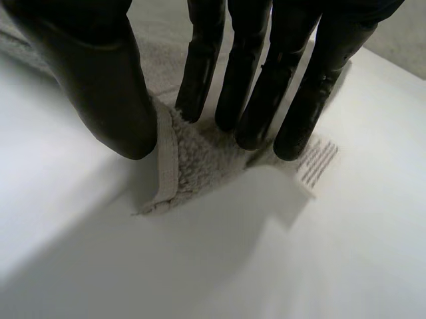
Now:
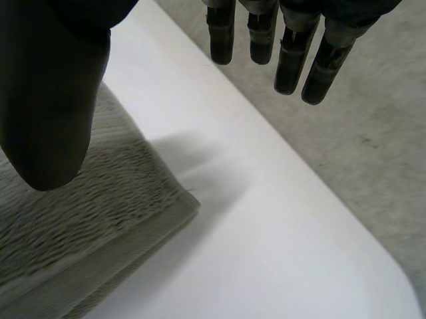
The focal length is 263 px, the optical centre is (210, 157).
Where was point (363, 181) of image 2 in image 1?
out of view
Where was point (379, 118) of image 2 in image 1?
out of view
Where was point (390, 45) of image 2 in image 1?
out of view
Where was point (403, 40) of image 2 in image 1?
out of view
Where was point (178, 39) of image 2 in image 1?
out of view
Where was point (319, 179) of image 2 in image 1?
[394, 64]
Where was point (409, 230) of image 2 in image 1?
out of view
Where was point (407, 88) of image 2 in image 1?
out of view
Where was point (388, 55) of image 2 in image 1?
out of view
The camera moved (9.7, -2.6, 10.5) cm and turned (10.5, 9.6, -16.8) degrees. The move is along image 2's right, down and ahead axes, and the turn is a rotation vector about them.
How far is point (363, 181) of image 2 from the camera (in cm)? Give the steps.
In image 1: out of view, so can't triangulate
Depth ≈ 48.0 cm
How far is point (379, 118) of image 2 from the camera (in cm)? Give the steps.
In image 1: out of view, so can't triangulate
Depth ≈ 44.5 cm
